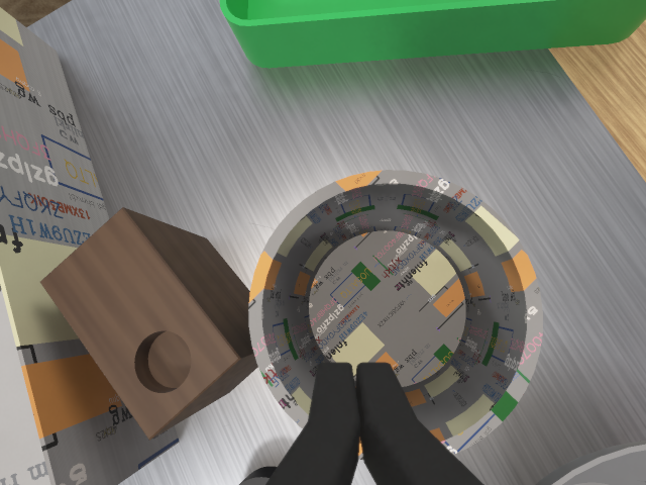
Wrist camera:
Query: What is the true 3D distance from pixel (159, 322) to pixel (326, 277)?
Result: 3 inches
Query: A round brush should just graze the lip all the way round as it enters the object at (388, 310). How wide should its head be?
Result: 3 inches
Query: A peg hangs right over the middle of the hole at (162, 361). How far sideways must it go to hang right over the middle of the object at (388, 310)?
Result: 3 inches
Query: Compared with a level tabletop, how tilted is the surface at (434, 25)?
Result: 90°
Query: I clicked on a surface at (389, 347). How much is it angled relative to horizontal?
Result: 0°
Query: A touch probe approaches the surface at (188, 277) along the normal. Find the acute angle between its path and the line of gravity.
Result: 90°
